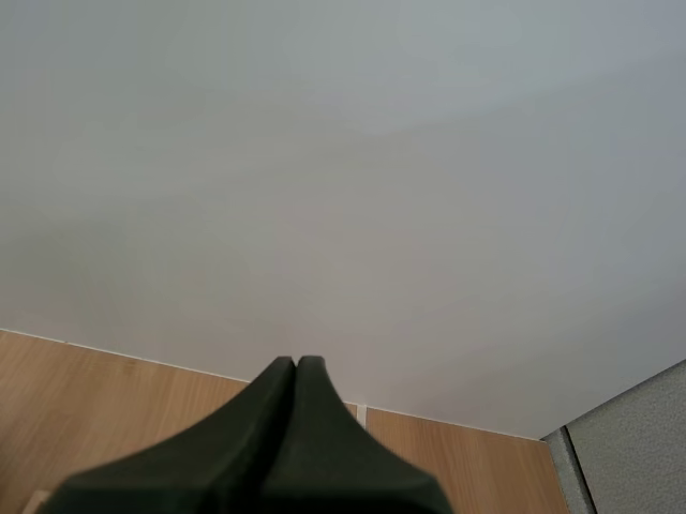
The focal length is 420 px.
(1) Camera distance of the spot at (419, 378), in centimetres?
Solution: Roughly 47.1 centimetres.
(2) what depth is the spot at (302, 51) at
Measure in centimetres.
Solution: Roughly 22.3 centimetres.
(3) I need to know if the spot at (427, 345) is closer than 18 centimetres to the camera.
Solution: No.
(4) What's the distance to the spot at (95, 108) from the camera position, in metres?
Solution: Roughly 0.255 metres.
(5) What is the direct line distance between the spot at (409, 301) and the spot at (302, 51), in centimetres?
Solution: Roughly 22.6 centimetres.
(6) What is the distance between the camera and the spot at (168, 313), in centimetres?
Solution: Roughly 41.0 centimetres.
